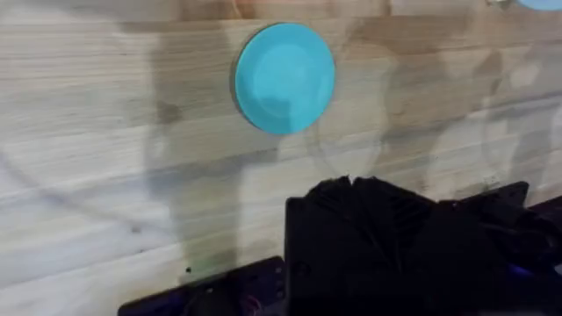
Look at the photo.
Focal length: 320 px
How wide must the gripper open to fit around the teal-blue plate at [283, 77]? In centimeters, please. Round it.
12
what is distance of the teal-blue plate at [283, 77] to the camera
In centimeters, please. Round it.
34
